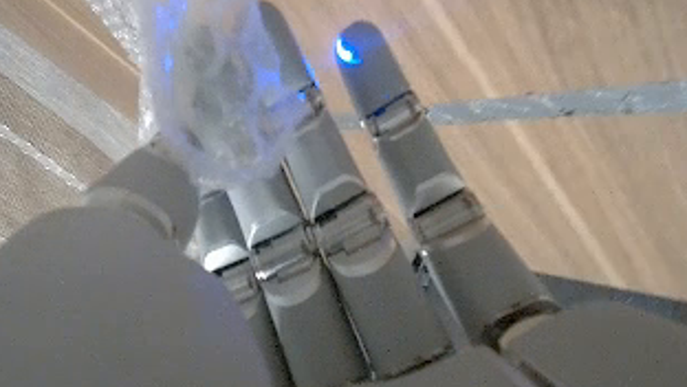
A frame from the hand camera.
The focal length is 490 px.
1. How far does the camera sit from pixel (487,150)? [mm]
Its depth is about 338 mm.
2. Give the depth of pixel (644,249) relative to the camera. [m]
Close to 0.360 m.
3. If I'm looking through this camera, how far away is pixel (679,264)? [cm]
Maybe 35.9 cm.
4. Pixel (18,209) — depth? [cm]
55.4 cm from the camera.
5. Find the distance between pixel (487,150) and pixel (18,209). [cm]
It's about 54.2 cm.
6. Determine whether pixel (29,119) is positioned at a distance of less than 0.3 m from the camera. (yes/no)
no
